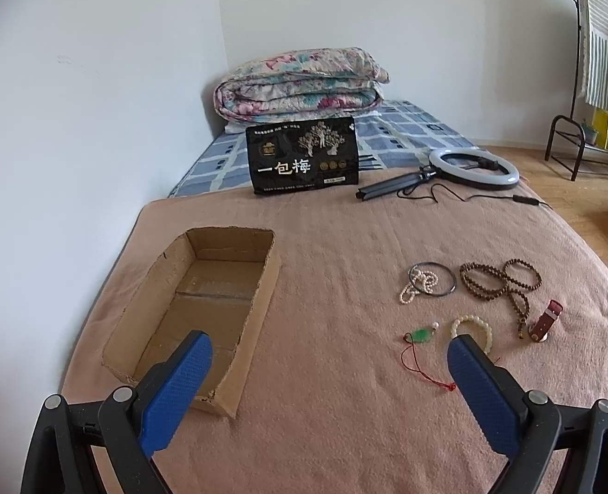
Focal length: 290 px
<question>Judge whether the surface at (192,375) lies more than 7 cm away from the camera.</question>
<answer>Yes.</answer>
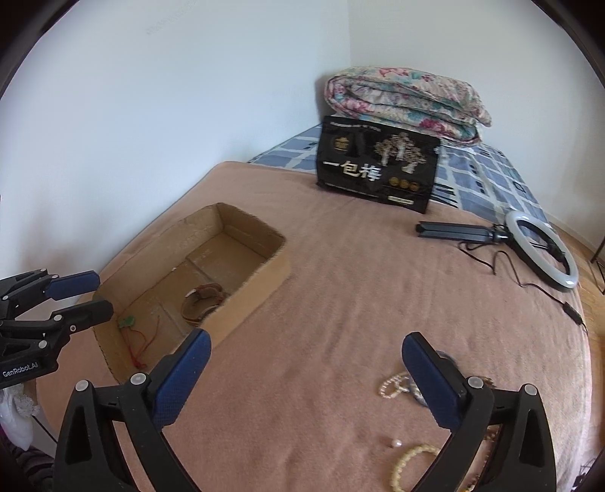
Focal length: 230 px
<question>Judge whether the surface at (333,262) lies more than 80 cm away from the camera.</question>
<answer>No.</answer>
